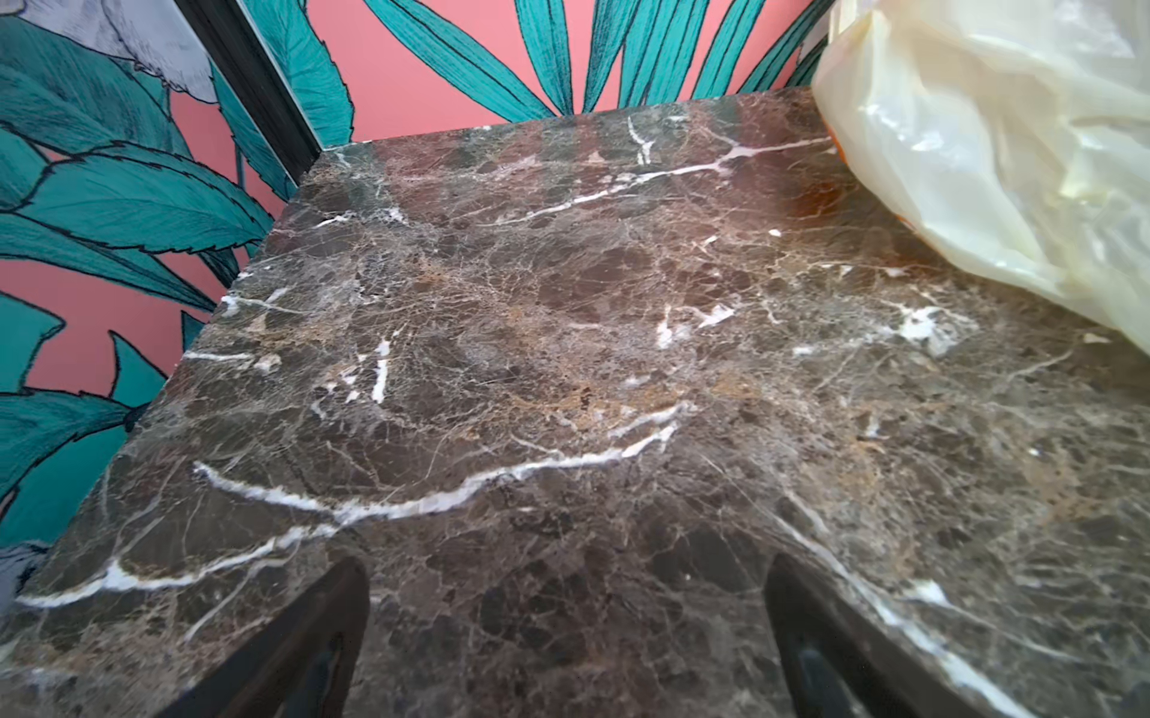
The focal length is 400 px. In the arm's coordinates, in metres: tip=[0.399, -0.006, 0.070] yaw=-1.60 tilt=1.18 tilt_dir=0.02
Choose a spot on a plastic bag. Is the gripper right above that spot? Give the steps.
Plastic bag: pixel (984, 103)
Going straight down, the gripper lands at: (585, 616)
Error right in the picture ≈ 0.168 m
Error up in the picture ≈ 0.143 m
Picture right, in the arm's axes = (cos(yaw), sin(yaw)) = (cos(-1.60), sin(-1.60)) = (-0.029, -1.000)
Picture up, in the arm's axes = (-sin(yaw), cos(yaw)) = (1.000, -0.029)
Move = error right × picture right + error up × picture up = 0.168 × (-0.029, -1.000) + 0.143 × (1.000, -0.029) = (0.138, -0.172) m
Goal = tip + move = (0.399, -0.006) + (0.138, -0.172) = (0.537, -0.178) m
Length of the move = √(0.138² + (-0.172)²) = 0.221 m
Lined up (within 0.02 m)? 0.221 ≥ 0.02, so no
